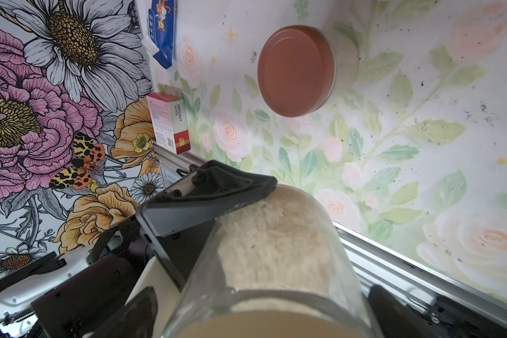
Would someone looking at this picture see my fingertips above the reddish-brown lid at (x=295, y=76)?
no
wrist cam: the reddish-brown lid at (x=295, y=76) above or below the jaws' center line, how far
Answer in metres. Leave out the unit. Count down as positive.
-0.073
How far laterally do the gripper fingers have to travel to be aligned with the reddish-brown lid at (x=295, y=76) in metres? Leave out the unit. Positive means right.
+0.032
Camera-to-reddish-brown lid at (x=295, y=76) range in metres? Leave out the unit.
0.215
